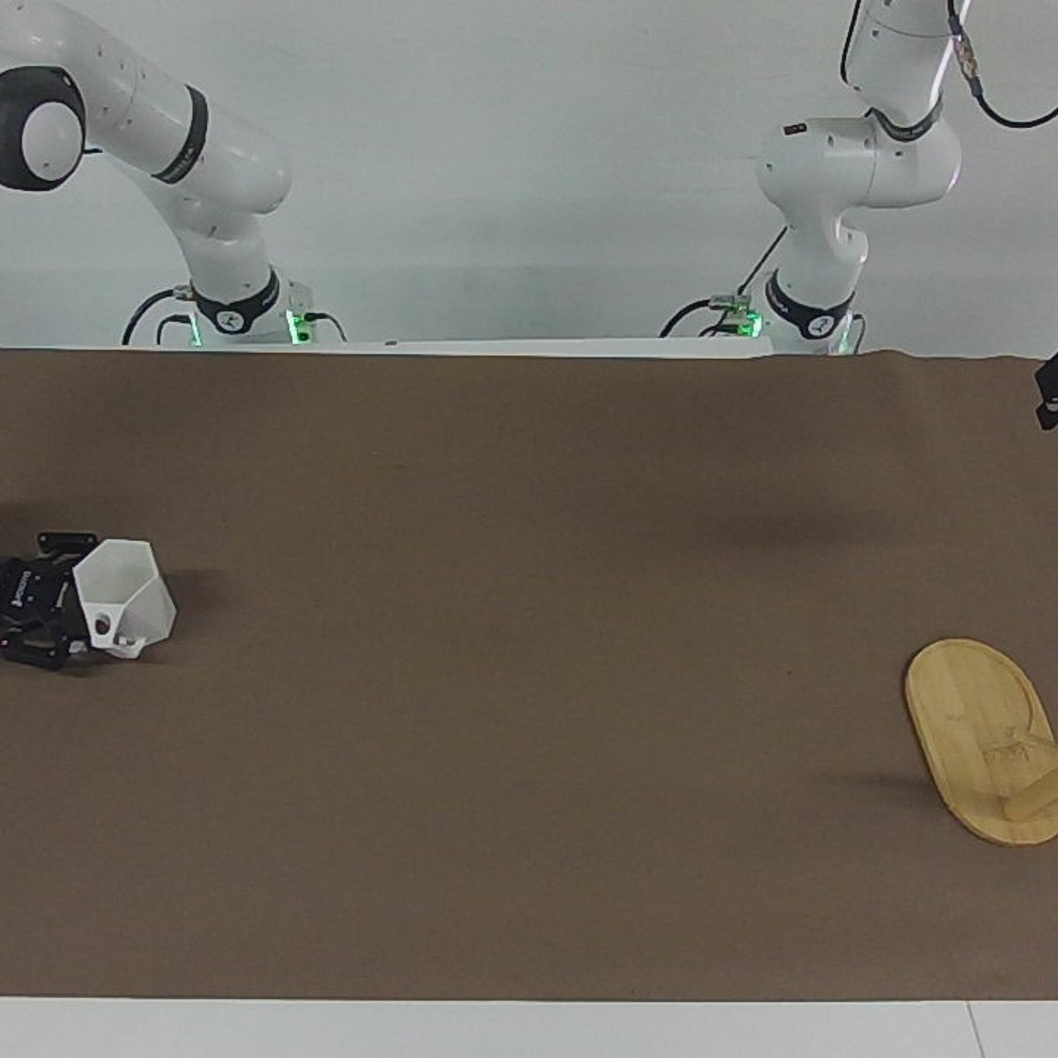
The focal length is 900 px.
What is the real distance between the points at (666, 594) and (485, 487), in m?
0.26
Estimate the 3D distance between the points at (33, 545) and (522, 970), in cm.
72.1
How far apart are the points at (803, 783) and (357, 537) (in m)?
0.56
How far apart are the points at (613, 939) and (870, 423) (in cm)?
72.7
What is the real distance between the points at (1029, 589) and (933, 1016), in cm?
49.4
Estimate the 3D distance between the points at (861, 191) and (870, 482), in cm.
36.5
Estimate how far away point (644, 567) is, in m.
1.05
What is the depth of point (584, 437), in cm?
116.5
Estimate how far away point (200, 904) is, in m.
0.82
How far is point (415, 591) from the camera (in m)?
1.02
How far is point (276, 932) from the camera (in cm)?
80.9
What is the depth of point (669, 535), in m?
1.07
